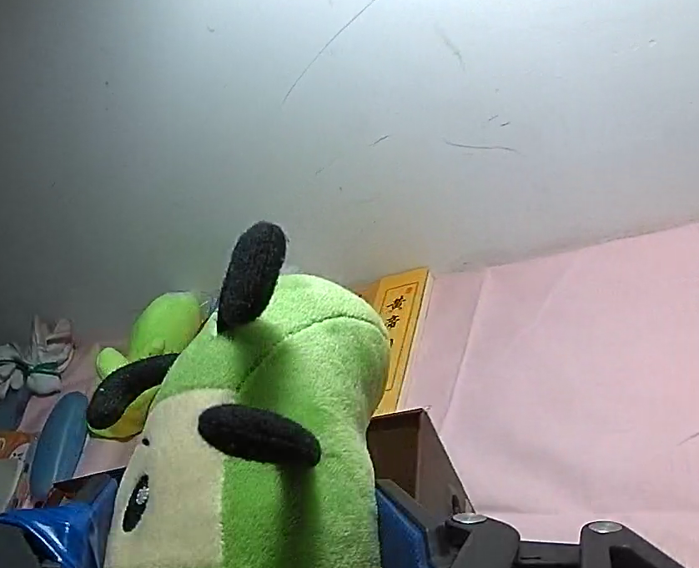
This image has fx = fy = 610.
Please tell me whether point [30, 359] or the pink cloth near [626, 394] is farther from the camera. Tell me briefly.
Point [30, 359] is further.
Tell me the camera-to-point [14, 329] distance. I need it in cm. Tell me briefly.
The depth is 94.9 cm.
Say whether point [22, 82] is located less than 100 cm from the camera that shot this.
yes
